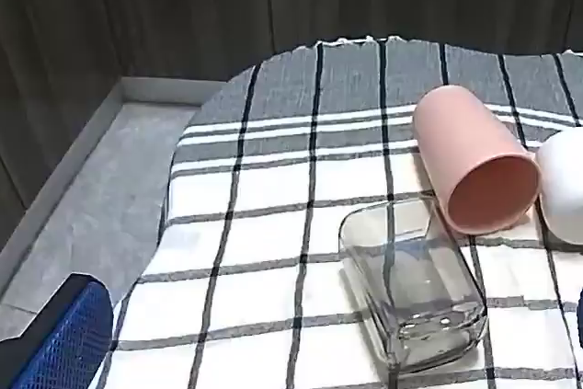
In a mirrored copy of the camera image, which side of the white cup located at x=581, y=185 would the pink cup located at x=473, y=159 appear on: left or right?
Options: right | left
right
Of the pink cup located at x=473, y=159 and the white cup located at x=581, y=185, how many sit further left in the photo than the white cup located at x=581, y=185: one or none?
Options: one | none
one
